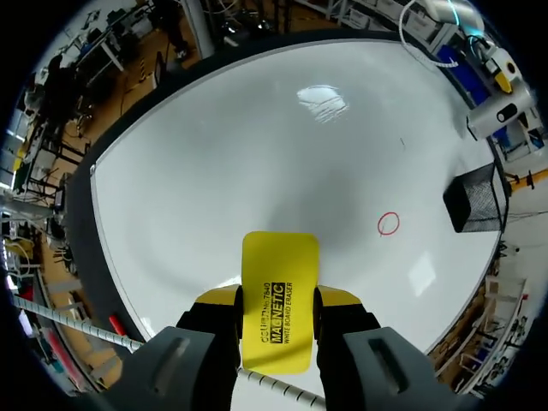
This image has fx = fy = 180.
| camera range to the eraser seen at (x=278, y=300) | 95 mm |
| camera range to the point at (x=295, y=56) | 213 mm |
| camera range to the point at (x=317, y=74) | 207 mm |
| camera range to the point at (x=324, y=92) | 202 mm |
